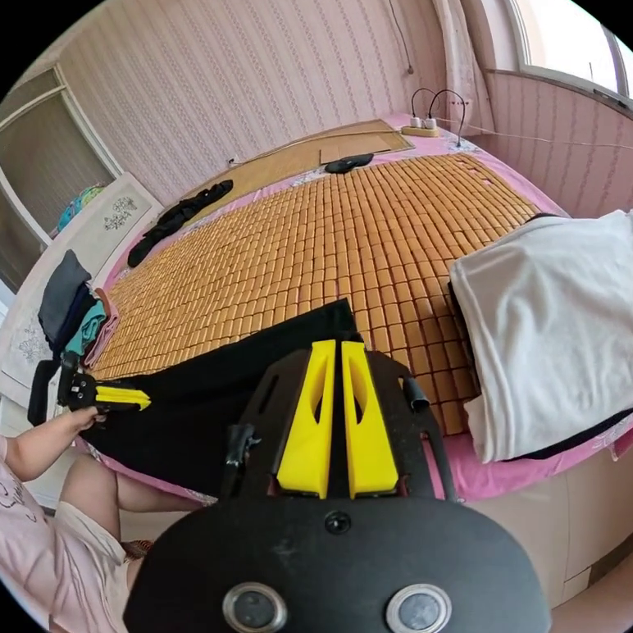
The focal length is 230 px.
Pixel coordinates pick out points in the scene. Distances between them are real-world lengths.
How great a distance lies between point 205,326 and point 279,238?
0.268 meters

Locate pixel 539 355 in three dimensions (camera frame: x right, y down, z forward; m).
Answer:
(0.184, 0.027, 0.133)

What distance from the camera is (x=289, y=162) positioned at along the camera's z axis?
3.213ft

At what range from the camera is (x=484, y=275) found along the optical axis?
0.194 m

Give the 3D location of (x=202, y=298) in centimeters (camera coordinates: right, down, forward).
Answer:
(-28.0, -4.8, 53.6)

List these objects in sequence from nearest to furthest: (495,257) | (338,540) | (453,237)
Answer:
(338,540) → (495,257) → (453,237)

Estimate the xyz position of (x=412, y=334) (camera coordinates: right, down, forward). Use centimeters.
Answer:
(12.2, 2.2, 27.8)

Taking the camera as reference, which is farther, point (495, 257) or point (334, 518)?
point (495, 257)

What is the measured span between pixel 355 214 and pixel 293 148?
3.386ft

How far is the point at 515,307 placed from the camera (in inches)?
6.22

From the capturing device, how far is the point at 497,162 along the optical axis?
1.583ft

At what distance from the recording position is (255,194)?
840 mm

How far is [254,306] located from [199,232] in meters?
0.621

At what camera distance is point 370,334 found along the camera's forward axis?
0.994ft

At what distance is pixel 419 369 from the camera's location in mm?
250

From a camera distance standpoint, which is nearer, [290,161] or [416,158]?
[416,158]

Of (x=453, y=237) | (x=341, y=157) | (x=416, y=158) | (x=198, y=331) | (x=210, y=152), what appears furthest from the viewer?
(x=210, y=152)

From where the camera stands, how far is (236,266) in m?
0.548

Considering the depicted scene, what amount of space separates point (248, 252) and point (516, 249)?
542 mm

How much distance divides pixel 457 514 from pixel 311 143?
148.6cm

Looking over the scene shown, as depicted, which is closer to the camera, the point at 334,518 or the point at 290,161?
the point at 334,518

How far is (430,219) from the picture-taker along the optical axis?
406 millimetres

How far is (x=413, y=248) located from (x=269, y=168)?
100.3cm
